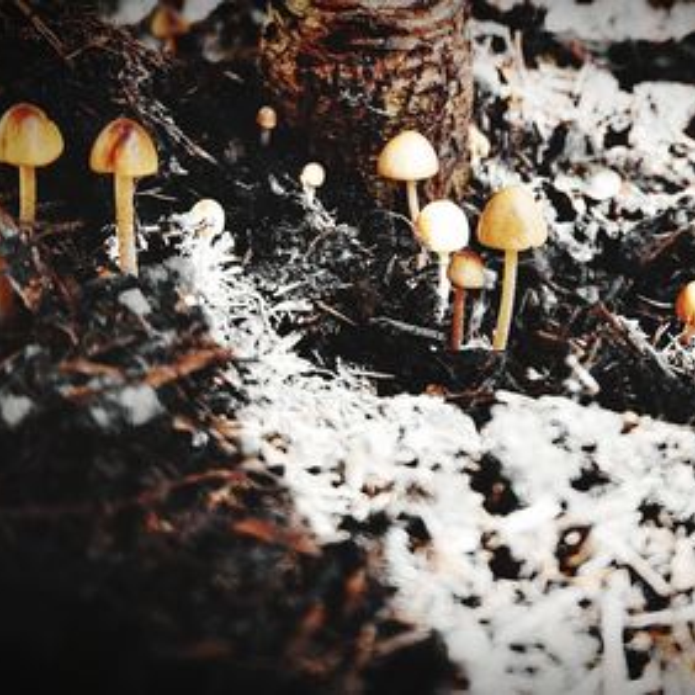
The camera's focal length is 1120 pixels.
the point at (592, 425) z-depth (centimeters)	30.7
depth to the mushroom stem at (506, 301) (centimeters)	32.8
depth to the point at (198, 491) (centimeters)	26.2
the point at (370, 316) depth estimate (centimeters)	33.2
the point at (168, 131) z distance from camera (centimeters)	33.6
